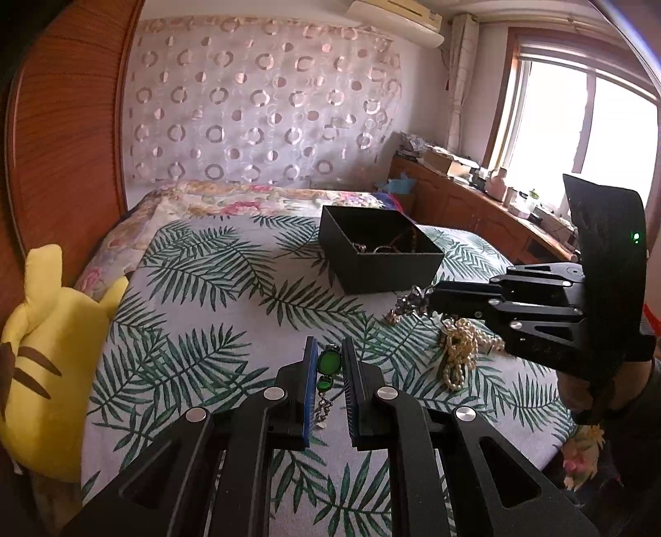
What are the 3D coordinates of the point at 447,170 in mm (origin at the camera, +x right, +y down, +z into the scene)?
(863, -816, 1610)

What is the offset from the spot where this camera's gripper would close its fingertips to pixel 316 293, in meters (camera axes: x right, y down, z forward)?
(-0.015, -0.020, 0.151)

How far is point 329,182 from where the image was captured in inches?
84.46

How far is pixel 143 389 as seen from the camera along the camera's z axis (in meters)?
0.148

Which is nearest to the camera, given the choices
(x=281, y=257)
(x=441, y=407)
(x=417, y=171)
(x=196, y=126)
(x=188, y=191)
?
(x=441, y=407)

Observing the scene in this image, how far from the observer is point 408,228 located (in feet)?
1.181

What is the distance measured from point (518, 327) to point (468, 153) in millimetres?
2297

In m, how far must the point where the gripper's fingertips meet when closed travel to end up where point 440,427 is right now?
0.075

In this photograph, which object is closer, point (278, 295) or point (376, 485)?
point (376, 485)

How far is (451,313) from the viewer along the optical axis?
162 millimetres

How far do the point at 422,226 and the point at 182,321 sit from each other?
47.5 centimetres

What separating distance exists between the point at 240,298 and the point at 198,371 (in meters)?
0.095

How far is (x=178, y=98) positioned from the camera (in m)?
1.288

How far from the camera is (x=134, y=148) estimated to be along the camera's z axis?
1371mm

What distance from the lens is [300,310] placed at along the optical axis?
256mm

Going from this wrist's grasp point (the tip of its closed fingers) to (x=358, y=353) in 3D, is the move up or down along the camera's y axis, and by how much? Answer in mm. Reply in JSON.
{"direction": "down", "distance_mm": 32}

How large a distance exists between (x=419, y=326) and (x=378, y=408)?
0.687 feet

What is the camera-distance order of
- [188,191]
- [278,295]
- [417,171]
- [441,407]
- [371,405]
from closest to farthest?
[371,405]
[441,407]
[278,295]
[188,191]
[417,171]

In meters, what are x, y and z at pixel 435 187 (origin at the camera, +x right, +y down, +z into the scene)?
(0.800, -0.708, 1.725)

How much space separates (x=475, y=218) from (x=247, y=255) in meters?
1.564

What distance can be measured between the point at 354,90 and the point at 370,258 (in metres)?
2.095

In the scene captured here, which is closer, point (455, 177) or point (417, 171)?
point (455, 177)

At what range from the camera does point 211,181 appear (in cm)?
181.4

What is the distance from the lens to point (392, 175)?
219.2cm

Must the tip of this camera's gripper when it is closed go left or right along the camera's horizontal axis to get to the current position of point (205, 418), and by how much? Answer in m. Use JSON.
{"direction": "left", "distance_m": 0.038}

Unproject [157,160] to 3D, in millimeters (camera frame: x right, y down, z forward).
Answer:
(-1384, -969, 1520)

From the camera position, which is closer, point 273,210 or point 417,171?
point 273,210
